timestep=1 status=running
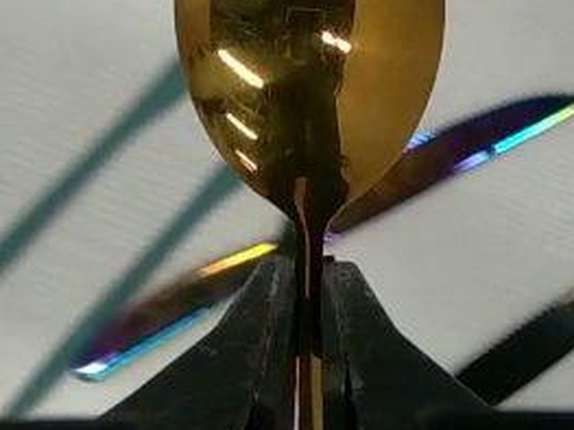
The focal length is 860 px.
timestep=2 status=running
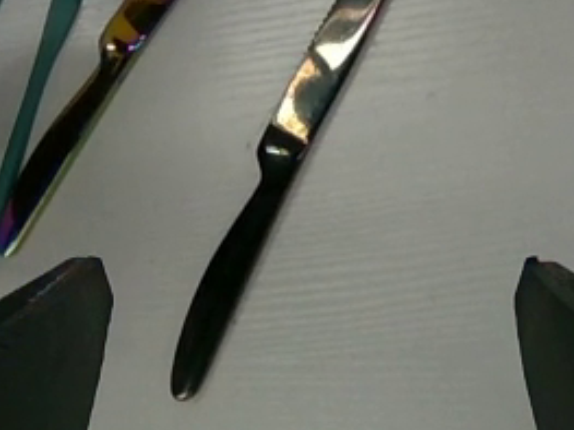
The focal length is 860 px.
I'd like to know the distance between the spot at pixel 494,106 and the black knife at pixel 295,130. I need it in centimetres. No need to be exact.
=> I'd say 7 cm.
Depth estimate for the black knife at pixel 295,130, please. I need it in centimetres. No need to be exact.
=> Its depth is about 33 cm.
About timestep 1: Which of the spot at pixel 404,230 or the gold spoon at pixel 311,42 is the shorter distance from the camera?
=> The gold spoon at pixel 311,42 is nearer the lens.
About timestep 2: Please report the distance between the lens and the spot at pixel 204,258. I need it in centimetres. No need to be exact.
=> Depth: 34 cm.
